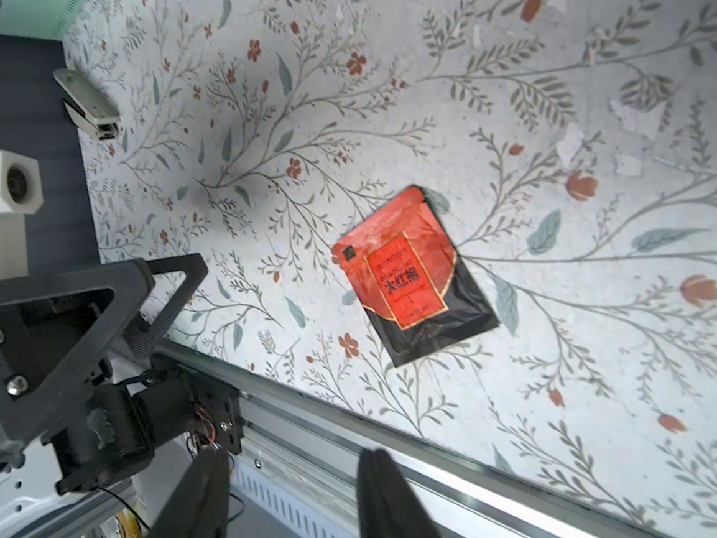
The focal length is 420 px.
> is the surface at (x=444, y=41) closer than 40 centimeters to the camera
yes
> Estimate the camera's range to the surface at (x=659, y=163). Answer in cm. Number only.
18.9
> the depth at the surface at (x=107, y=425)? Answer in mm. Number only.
399
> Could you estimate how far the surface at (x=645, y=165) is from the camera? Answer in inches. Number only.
7.6
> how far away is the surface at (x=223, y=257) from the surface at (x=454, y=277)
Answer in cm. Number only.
24.6
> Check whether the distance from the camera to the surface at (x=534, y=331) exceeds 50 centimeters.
no
